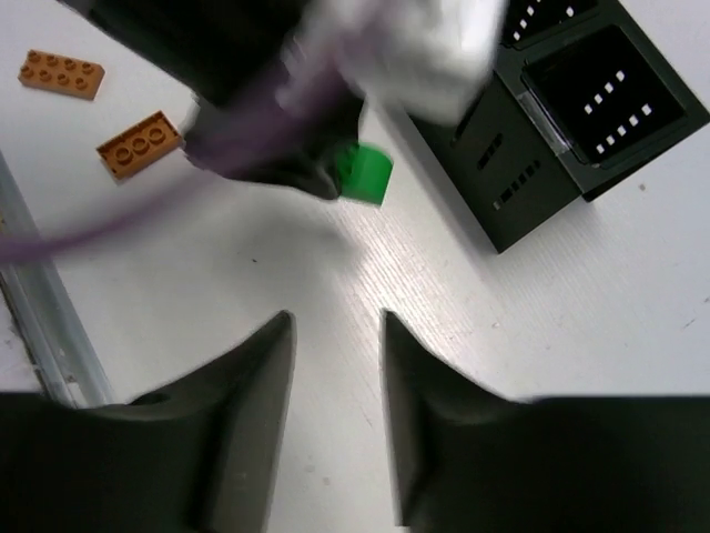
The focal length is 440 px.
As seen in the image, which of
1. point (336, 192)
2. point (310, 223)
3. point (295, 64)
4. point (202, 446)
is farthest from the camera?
point (310, 223)

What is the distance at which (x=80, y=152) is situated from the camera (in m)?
0.373

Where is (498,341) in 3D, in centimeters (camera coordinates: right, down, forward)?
(11.8, 5.6, 35.7)

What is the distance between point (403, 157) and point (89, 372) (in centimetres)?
31.3

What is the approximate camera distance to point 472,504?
51 mm

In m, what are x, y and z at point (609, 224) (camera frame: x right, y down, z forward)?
(0.229, -0.043, 0.387)

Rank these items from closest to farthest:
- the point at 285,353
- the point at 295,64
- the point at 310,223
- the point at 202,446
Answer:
the point at 202,446 < the point at 285,353 < the point at 295,64 < the point at 310,223

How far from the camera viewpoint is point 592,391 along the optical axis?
0.352 meters

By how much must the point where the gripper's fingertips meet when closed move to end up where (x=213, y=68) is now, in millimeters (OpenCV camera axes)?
(-47, -93, 12)

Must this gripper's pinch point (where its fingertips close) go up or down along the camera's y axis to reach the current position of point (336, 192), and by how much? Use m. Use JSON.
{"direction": "up", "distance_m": 0.065}

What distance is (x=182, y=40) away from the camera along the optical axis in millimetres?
152

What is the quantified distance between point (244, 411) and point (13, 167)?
1.334 feet

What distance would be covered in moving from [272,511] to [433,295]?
0.674 ft

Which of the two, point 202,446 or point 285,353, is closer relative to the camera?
point 202,446

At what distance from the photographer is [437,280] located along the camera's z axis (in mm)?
366

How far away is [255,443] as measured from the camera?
0.094 m

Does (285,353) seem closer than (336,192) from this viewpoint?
Yes

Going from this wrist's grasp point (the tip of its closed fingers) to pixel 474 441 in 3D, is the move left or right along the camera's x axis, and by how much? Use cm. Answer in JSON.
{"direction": "right", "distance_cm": 1.9}

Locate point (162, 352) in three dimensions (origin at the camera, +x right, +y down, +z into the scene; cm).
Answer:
(-15.1, 6.2, 33.8)

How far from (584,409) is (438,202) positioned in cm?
36.0

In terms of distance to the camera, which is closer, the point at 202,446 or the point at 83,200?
the point at 202,446

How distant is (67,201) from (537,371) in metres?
0.415

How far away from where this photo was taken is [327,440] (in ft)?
1.084

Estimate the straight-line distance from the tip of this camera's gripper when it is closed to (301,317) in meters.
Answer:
0.206

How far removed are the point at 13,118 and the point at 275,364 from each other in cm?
41.3

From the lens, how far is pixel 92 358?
33.4cm

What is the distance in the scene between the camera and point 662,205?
0.395 m
